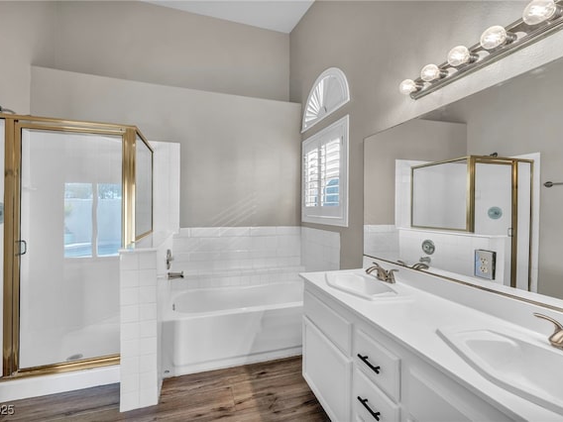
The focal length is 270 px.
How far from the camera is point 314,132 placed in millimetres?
2894

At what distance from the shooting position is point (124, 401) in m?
1.63

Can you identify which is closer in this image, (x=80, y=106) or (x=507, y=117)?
(x=507, y=117)

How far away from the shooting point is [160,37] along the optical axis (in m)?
3.01

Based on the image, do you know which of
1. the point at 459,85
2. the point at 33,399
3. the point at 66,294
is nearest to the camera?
the point at 459,85

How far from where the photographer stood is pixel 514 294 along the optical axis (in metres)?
1.08

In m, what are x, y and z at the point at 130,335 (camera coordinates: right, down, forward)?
(-0.93, 0.77, 1.64)

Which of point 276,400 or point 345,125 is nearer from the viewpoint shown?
point 276,400

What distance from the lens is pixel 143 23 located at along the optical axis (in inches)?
116

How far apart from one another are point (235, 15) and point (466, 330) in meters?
3.68

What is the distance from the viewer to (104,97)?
102 inches

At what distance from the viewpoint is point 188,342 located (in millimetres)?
1990

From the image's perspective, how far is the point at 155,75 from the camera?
299 centimetres

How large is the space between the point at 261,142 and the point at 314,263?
1.51 m

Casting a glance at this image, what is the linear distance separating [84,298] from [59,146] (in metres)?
1.19

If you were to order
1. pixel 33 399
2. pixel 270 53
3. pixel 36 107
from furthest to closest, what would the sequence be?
pixel 270 53 → pixel 36 107 → pixel 33 399

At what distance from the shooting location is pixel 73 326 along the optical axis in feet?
6.74

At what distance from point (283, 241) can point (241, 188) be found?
80cm

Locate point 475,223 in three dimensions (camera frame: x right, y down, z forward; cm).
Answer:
(87, 6, 123)

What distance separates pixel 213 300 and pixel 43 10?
319 centimetres

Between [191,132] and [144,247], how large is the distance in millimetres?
1596

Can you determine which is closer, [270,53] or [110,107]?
[110,107]

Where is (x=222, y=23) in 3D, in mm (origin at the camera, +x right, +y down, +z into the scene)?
(-714, -2260, 3219)
